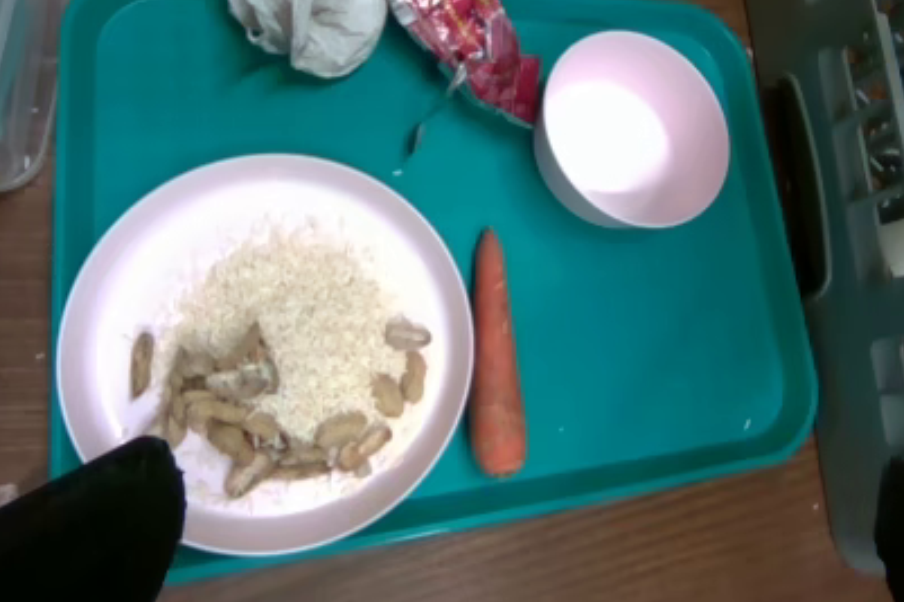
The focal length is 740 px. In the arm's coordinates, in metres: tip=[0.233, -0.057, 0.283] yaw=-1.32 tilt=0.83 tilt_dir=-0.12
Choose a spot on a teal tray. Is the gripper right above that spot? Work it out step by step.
Teal tray: pixel (668, 375)
Going straight down, the gripper lands at: (307, 450)
Offset right in the picture ≈ 0.206 m
Offset up in the picture ≈ 0.044 m
Picture right, in the arm's axes = (cos(yaw), sin(yaw)) = (cos(-1.32), sin(-1.32)) = (0.248, -0.969)
Picture up, in the arm's axes = (-sin(yaw), cos(yaw)) = (0.969, 0.248)
Move = offset right × picture right + offset up × picture up = 0.206 × (0.248, -0.969) + 0.044 × (0.969, 0.248) = (0.094, -0.189) m
Target = tip + move = (0.233, -0.057) + (0.094, -0.189) = (0.327, -0.246) m
Distance to move = √(0.094² + (-0.189)²) = 0.211 m
Lined up (within 0.02 m)? 0.211 ≥ 0.02, so no
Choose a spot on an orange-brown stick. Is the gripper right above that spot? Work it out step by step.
Orange-brown stick: pixel (497, 406)
Going straight down, the gripper lands at: (307, 450)
Offset right in the picture ≈ 0.090 m
Offset up in the picture ≈ 0.021 m
Picture right, in the arm's axes = (cos(yaw), sin(yaw)) = (cos(-1.32), sin(-1.32)) = (0.248, -0.969)
Picture up, in the arm's axes = (-sin(yaw), cos(yaw)) = (0.969, 0.248)
Move = offset right × picture right + offset up × picture up = 0.090 × (0.248, -0.969) + 0.021 × (0.969, 0.248) = (0.043, -0.082) m
Target = tip + move = (0.233, -0.057) + (0.043, -0.082) = (0.276, -0.139) m
Distance to move = √(0.043² + (-0.082)²) = 0.093 m
Lined up (within 0.02 m)? 0.093 ≥ 0.02, so no
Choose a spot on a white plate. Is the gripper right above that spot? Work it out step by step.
White plate: pixel (237, 195)
Going straight down, the gripper lands at: (307, 450)
Offset right in the picture ≈ -0.045 m
Offset up in the picture ≈ 0.120 m
Picture right, in the arm's axes = (cos(yaw), sin(yaw)) = (cos(-1.32), sin(-1.32)) = (0.248, -0.969)
Picture up, in the arm's axes = (-sin(yaw), cos(yaw)) = (0.969, 0.248)
Move = offset right × picture right + offset up × picture up = -0.045 × (0.248, -0.969) + 0.120 × (0.969, 0.248) = (0.105, 0.073) m
Target = tip + move = (0.233, -0.057) + (0.105, 0.073) = (0.338, 0.016) m
Distance to move = √(0.105² + 0.073²) = 0.128 m
Lined up (within 0.02 m)? 0.128 ≥ 0.02, so no
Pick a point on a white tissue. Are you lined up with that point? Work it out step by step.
White tissue: pixel (312, 10)
Going straight down, the gripper lands at: (307, 450)
Offset right in the picture ≈ -0.021 m
Offset up in the picture ≈ 0.213 m
Picture right, in the arm's axes = (cos(yaw), sin(yaw)) = (cos(-1.32), sin(-1.32)) = (0.248, -0.969)
Picture up, in the arm's axes = (-sin(yaw), cos(yaw)) = (0.969, 0.248)
Move = offset right × picture right + offset up × picture up = -0.021 × (0.248, -0.969) + 0.213 × (0.969, 0.248) = (0.201, 0.073) m
Target = tip + move = (0.233, -0.057) + (0.201, 0.073) = (0.434, 0.016) m
Distance to move = √(0.201² + 0.073²) = 0.214 m
Lined up (within 0.02 m)? 0.214 ≥ 0.02, so no
